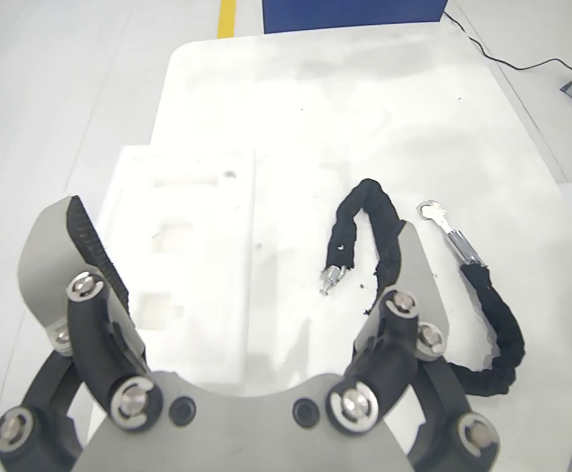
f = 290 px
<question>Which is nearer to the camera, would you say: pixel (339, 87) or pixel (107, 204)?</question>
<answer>pixel (107, 204)</answer>
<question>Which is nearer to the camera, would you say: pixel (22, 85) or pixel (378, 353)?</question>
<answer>pixel (378, 353)</answer>
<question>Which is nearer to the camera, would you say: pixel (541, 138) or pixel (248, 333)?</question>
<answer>pixel (248, 333)</answer>
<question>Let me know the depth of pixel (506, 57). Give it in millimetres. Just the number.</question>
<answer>1431</answer>
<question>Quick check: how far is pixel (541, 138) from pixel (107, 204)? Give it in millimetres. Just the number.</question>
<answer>1598</answer>
